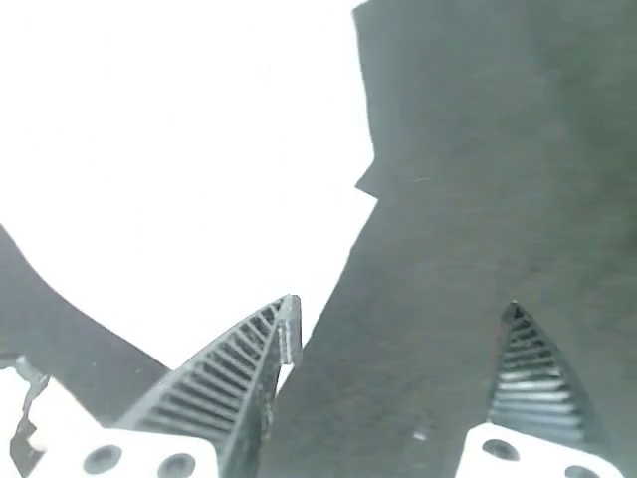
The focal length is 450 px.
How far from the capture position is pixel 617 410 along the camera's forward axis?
0.18 metres

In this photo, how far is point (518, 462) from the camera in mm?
66

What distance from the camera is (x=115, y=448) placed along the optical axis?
6.5 cm

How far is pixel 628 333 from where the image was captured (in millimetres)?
175

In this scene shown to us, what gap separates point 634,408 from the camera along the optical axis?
0.603 feet

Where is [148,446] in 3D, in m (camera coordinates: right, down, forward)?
(-0.024, 0.031, 0.065)

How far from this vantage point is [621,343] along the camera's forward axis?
0.579 ft

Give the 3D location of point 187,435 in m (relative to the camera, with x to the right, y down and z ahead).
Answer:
(-0.020, 0.032, 0.071)

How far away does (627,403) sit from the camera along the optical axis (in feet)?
0.60

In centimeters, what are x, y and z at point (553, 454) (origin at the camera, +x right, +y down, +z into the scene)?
(3.5, 3.2, 6.6)

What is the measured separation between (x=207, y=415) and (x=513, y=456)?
0.05m

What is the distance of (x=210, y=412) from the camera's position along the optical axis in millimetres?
77

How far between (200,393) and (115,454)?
0.057 feet

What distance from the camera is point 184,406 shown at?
77 mm
